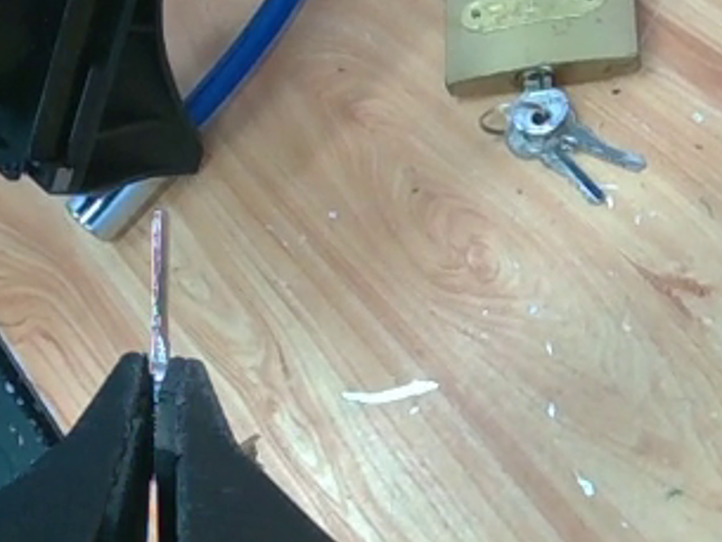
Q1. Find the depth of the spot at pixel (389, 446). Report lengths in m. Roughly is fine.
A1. 0.36 m.

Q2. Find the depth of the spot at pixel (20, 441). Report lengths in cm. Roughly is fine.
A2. 40 cm.

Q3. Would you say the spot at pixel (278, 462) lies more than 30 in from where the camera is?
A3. No.

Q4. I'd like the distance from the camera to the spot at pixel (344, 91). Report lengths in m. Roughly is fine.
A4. 0.41 m.

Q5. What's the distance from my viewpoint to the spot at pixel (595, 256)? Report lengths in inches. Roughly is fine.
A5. 14 in.

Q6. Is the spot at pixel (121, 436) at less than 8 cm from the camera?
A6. No.

